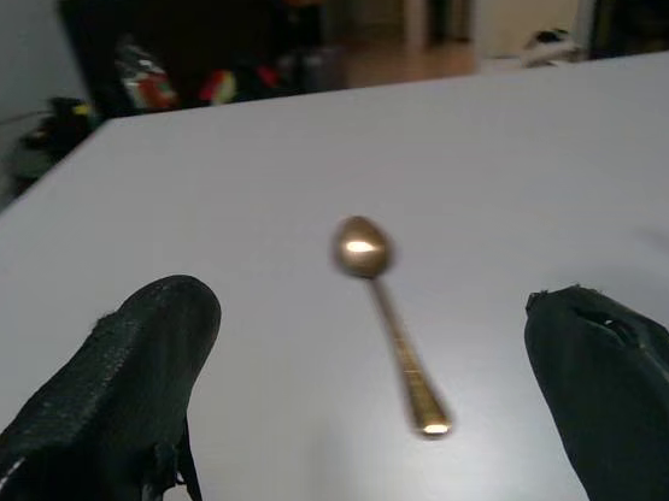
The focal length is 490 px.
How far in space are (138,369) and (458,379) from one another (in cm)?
19.8

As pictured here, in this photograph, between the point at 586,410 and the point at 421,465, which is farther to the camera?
the point at 421,465

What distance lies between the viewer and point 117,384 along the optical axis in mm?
64

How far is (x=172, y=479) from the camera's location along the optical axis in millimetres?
78

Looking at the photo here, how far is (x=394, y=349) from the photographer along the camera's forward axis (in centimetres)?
26.3

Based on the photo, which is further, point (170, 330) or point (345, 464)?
point (345, 464)

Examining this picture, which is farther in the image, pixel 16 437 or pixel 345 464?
pixel 345 464

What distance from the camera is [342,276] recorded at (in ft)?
1.063

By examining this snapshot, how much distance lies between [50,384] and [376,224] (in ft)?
1.054

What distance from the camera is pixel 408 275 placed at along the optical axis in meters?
0.317

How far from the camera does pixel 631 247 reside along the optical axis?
319 millimetres

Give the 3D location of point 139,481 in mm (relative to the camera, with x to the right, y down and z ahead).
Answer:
(-28, 33, 68)

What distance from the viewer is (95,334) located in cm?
7.3

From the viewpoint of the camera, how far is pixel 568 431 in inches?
3.43

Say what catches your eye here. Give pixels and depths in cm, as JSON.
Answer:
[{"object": "spoon", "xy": [388, 320], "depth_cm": 28.3}]

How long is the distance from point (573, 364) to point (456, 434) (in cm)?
14.4

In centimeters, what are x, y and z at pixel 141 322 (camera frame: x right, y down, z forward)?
(-3.0, 1.1, 7.6)

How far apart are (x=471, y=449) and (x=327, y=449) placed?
62 millimetres
